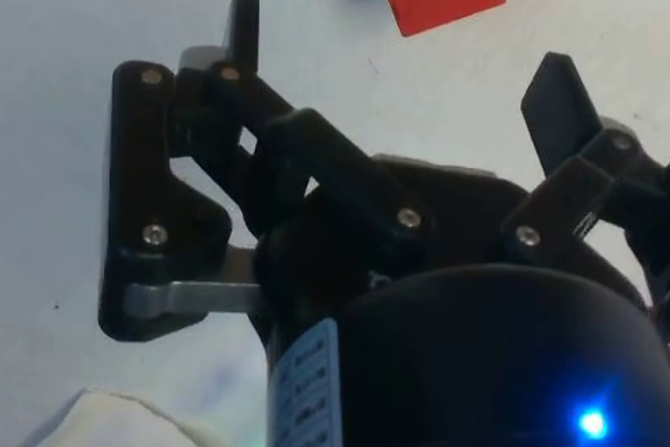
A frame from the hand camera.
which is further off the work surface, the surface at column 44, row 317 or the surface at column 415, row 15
surface at column 415, row 15

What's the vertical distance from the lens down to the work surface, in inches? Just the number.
15.5

